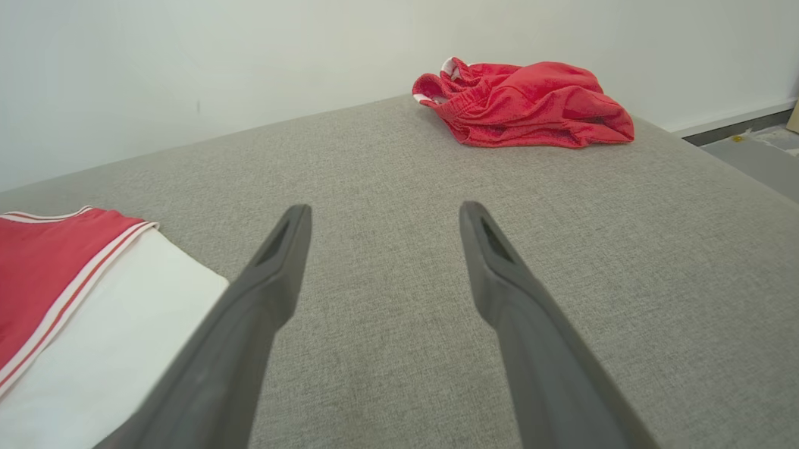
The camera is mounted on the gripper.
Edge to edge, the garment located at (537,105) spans 0.071 m.
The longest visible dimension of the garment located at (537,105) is 0.186 m.
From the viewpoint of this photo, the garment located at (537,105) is 0.303 m away.
